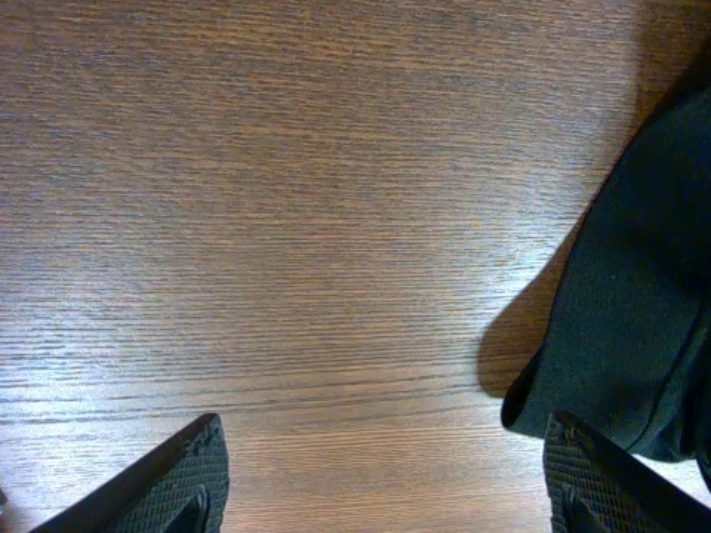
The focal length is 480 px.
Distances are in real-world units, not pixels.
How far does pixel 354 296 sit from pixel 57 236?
3.92 inches

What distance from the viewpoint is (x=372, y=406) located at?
20.8cm

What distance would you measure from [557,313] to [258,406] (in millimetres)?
128

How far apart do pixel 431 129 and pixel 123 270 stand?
0.370ft

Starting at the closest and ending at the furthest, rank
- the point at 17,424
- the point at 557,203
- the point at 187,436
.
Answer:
the point at 187,436
the point at 557,203
the point at 17,424

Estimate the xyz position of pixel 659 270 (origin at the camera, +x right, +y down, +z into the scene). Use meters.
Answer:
(0.120, 0.001, 0.181)

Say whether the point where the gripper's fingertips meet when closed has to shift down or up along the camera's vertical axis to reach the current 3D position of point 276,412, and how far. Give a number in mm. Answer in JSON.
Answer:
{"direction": "down", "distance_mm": 28}

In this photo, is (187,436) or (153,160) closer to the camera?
(187,436)

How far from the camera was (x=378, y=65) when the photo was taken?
14.1cm

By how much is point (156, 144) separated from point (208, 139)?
0.050 ft

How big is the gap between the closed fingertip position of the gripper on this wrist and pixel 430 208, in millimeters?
91

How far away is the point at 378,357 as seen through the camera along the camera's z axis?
0.195 m

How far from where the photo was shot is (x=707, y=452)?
0.675ft

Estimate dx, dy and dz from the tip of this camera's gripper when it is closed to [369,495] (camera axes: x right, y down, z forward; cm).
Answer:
(0.1, 8.0, 14.3)

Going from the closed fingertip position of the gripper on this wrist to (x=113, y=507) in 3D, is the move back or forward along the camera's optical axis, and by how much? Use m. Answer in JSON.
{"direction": "back", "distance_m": 0.032}

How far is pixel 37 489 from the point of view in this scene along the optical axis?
21.5 centimetres

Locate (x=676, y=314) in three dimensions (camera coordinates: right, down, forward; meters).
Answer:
(0.134, 0.020, 0.191)

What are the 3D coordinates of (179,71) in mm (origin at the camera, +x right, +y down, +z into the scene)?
(-49, -55, 139)

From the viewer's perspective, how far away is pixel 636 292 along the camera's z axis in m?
0.185

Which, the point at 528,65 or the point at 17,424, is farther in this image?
the point at 17,424

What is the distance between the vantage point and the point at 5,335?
176 millimetres

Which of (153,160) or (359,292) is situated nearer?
(153,160)

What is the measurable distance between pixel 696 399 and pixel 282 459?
0.631ft

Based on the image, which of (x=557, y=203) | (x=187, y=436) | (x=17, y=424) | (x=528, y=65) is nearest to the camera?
(x=187, y=436)

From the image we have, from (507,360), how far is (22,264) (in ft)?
0.597

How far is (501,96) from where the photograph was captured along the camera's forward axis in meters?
0.148

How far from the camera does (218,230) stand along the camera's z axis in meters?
0.163
